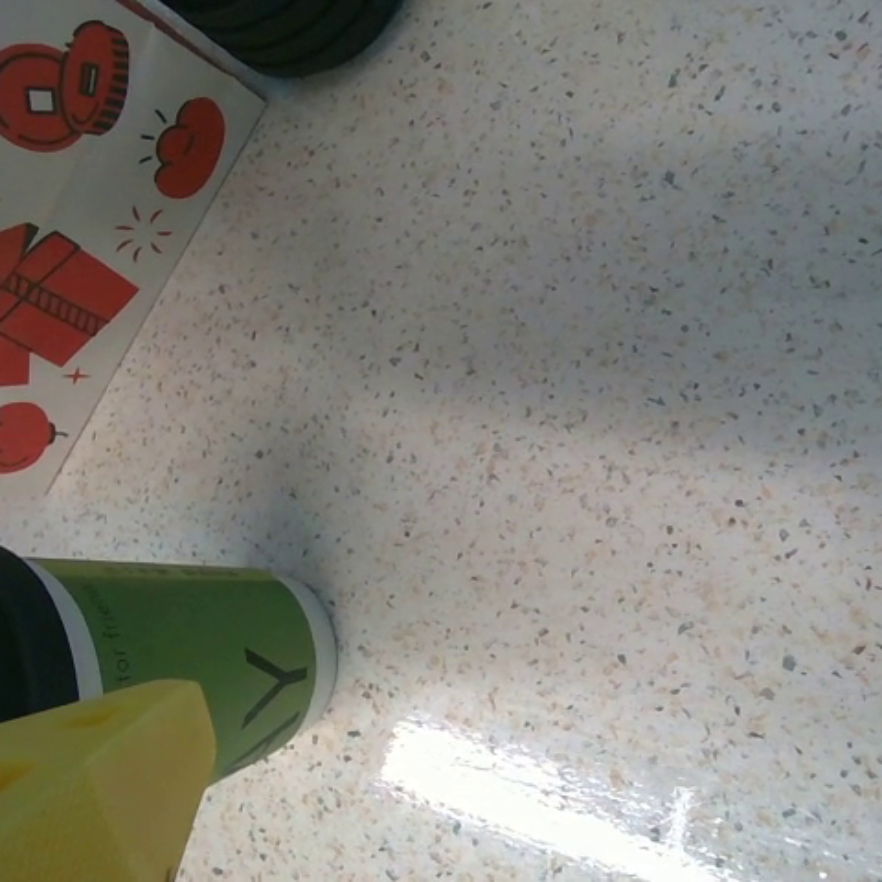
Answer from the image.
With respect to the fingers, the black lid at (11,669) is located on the left.
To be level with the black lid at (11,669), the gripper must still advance 4.6 cm.
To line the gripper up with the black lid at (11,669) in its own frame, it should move 11.3 cm to the left and 3.7 cm down.
